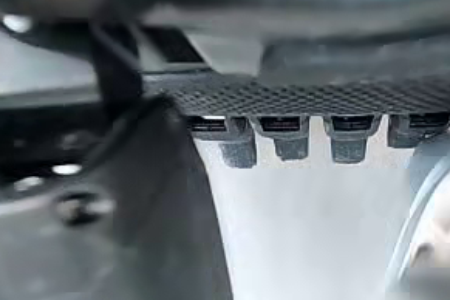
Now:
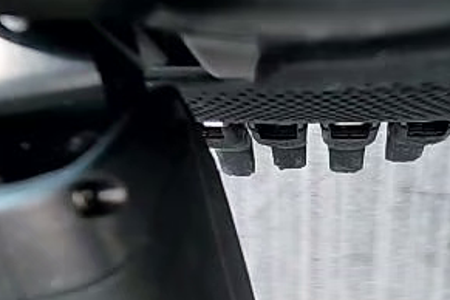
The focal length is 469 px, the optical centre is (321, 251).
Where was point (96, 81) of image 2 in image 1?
on the gripper
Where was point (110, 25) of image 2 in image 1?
on the gripper
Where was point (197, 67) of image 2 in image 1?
on the gripper
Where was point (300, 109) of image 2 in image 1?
on the gripper
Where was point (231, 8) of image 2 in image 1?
on the gripper
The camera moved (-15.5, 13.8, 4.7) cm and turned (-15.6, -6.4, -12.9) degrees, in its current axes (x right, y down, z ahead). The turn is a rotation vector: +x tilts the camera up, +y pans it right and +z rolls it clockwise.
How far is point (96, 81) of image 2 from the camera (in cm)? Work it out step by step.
In image 1: it moves with the camera, so can't triangulate
Depth: about 5.0 cm
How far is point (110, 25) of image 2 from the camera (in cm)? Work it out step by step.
In image 1: it moves with the camera, so can't triangulate
Depth: about 5.0 cm
